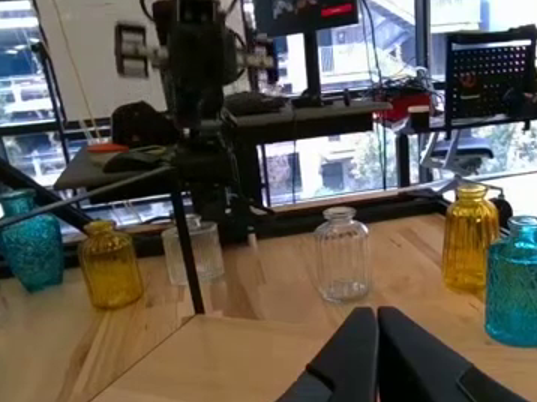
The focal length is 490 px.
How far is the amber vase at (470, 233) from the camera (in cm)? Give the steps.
True size ≈ 12.0 cm
Opposite edges: (461, 291), (479, 185)
Size in the image = sqrt((479 - 461)^2 + (291 - 185)^2) = 108 px
Depth = focal length * true size / size in the image = 490 * 12.0 / 108 = 54.4 cm
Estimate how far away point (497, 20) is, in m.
3.637
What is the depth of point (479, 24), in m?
3.621
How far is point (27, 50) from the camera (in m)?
3.012
